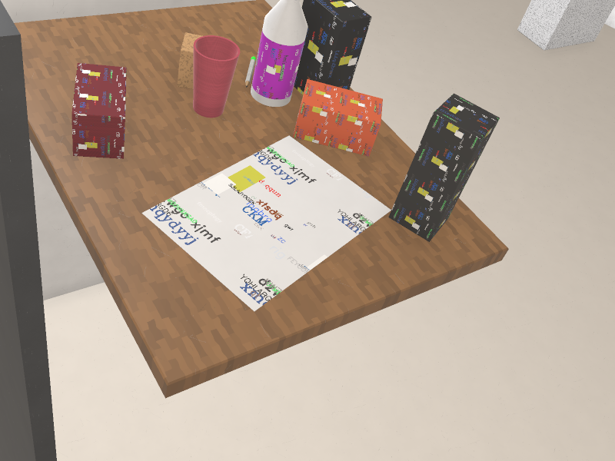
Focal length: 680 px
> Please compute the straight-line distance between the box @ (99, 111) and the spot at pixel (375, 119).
Looks like 41.1 centimeters.
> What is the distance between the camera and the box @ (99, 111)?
That's 90.9 centimeters.
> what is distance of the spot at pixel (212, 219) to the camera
91.9 centimeters from the camera.
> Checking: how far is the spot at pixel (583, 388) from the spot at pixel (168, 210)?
About 145.7 centimeters, straight-line.
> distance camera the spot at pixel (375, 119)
Estimated at 105.4 centimeters.
